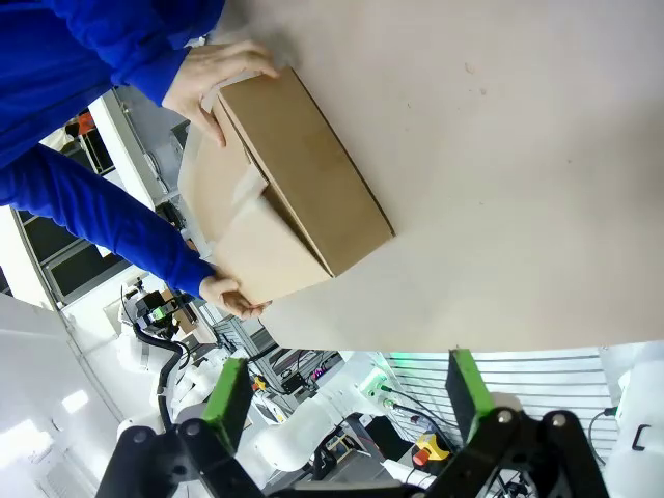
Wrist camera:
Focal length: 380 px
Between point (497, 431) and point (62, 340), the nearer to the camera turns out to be point (497, 431).
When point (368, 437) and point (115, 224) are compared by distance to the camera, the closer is point (115, 224).
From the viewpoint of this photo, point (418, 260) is 44 centimeters away.
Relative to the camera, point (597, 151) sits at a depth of 22 centimeters.
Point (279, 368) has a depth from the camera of 242 centimeters.
